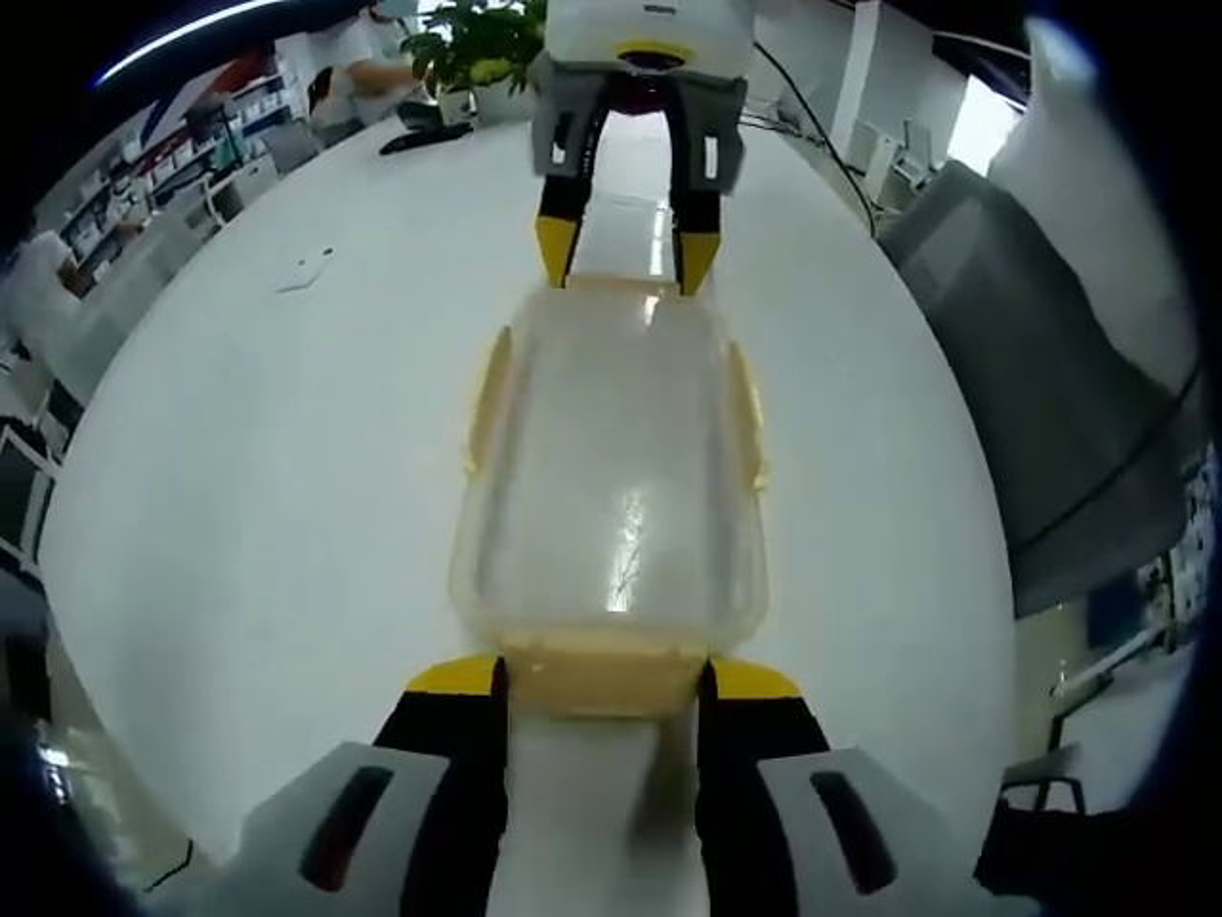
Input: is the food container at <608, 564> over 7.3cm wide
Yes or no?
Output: Yes
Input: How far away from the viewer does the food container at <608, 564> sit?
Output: 5.8in
